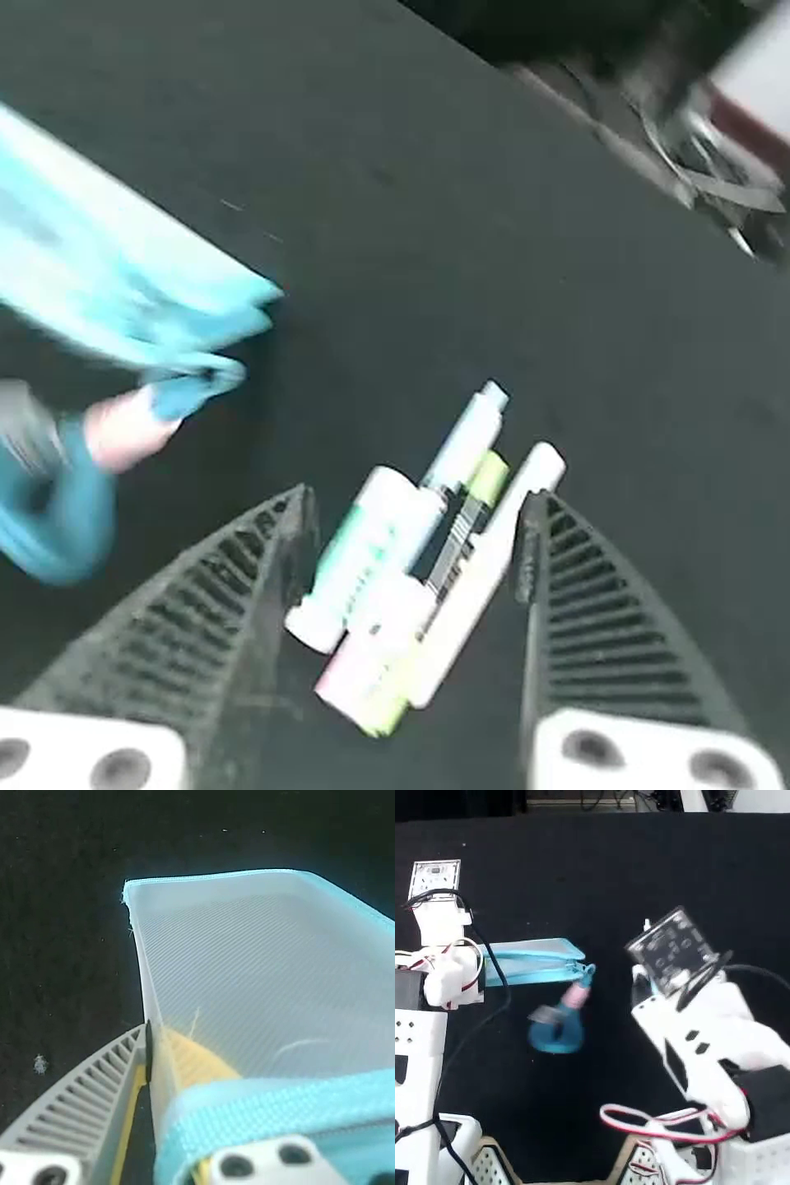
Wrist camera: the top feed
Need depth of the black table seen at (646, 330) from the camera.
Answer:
0.432 meters.
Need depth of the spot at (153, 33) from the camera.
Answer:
0.400 meters.
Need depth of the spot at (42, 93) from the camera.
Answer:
0.366 meters.
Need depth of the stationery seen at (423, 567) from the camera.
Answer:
0.341 meters.
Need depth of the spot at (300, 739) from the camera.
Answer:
0.302 meters.
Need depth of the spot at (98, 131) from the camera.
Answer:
0.368 meters.
